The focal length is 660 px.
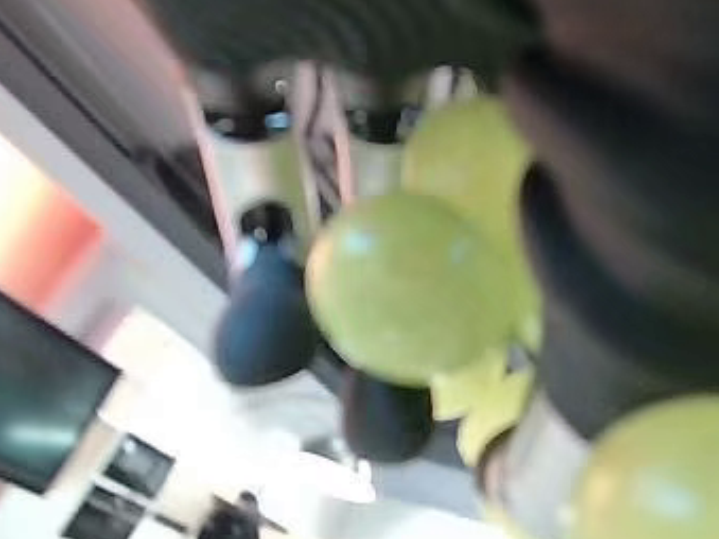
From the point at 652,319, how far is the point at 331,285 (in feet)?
0.196

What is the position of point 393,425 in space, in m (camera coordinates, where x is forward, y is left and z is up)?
(0.117, -0.006, -0.028)

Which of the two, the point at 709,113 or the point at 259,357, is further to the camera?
the point at 259,357

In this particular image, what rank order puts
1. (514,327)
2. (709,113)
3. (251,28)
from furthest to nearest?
1. (514,327)
2. (251,28)
3. (709,113)

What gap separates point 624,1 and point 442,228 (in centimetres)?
5.4

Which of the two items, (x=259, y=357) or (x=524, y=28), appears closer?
(x=524, y=28)

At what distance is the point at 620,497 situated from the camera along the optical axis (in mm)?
41

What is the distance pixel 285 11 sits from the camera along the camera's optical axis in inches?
2.66

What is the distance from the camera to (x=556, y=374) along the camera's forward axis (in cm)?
6.4

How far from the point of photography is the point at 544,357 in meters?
0.065

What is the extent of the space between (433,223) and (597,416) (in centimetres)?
4.3

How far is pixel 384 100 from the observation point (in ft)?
0.312

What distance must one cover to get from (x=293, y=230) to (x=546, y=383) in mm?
68

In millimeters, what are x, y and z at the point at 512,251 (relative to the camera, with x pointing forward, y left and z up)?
(100, -23, 3)

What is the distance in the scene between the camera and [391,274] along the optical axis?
97mm

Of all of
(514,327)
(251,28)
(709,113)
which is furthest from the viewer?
(514,327)

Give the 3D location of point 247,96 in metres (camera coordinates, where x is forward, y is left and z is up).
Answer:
(0.093, 0.014, 0.021)

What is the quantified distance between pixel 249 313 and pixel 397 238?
0.129 feet

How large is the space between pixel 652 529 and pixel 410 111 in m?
0.071

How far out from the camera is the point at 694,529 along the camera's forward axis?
38 mm

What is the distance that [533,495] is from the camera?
0.083 m

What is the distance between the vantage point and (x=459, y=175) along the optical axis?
0.097 m

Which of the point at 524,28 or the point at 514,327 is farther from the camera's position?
the point at 514,327
